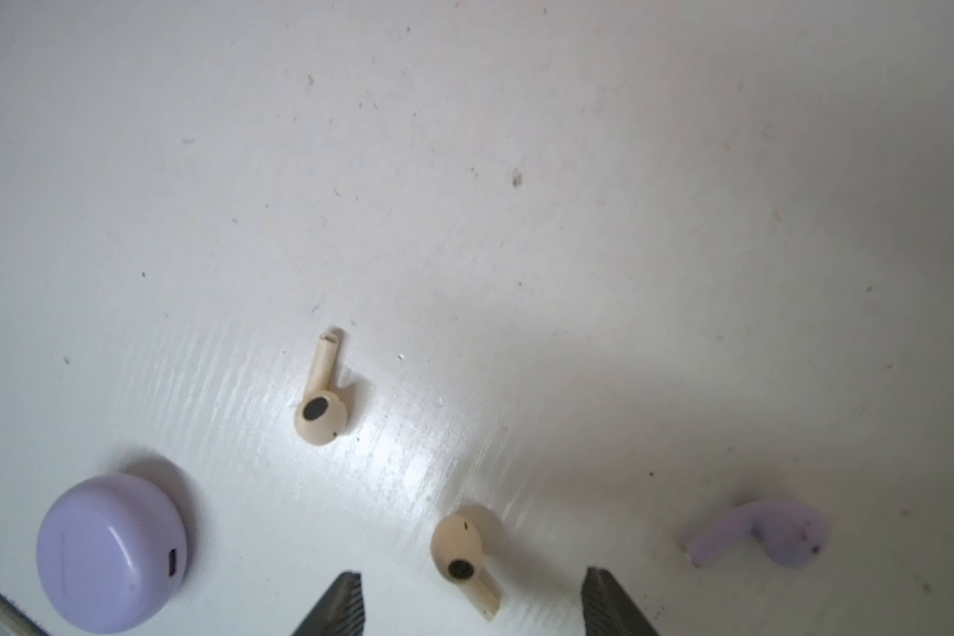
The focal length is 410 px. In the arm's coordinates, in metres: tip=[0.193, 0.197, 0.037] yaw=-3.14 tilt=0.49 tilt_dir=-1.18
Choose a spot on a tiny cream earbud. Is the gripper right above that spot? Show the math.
Tiny cream earbud: at (456, 545)
Spot straight below the gripper: (489, 536)
Gap right in the image ≈ -0.009 m
Gap up in the image ≈ 0.000 m
Image right, in the arm's axes = (cos(yaw), sin(yaw)) = (cos(-3.14), sin(-3.14)) = (-1.000, -0.002)
Image up, in the arm's axes = (-sin(yaw), cos(yaw)) = (0.002, -1.000)
Move = gap right × image right + gap up × image up = -0.009 × (-1.000, -0.002) + 0.000 × (0.002, -1.000) = (0.009, 0.000) m
New position = tip + move = (0.193, 0.197) + (0.009, 0.000) = (0.202, 0.197) m
Distance to move = √(0.009² + 0.000²) = 0.009 m
Lined up (within 0.02 m)? 0.009 < 0.02, so yes
